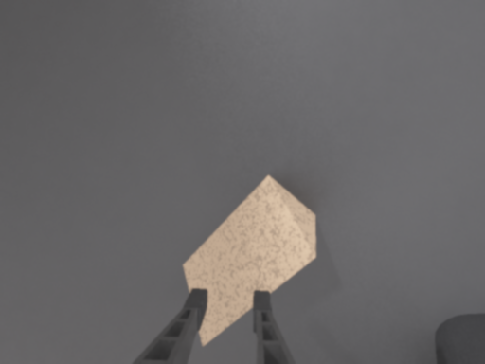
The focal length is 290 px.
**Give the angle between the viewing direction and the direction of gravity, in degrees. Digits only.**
25

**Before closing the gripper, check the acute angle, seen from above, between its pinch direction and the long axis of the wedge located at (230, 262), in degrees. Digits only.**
51

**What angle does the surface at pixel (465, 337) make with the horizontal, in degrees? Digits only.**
90

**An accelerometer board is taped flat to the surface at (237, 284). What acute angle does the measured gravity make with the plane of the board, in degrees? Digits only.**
41

